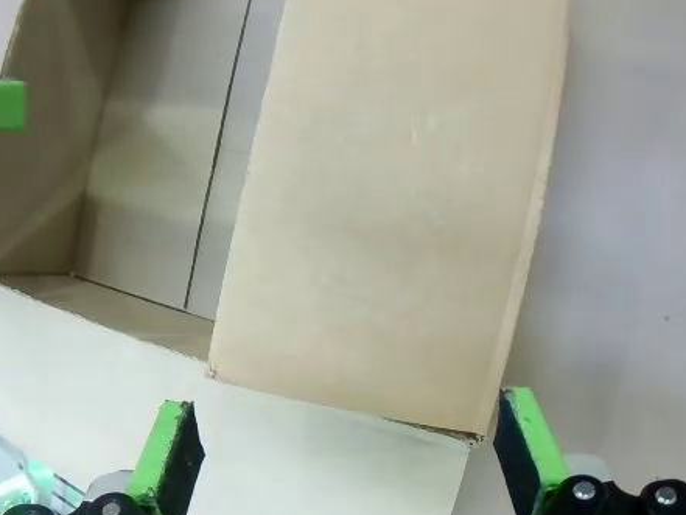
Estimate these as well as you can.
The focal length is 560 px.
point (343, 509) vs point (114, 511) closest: point (114, 511)
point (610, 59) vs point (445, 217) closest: point (445, 217)
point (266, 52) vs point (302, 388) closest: point (302, 388)
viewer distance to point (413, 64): 21.8 cm
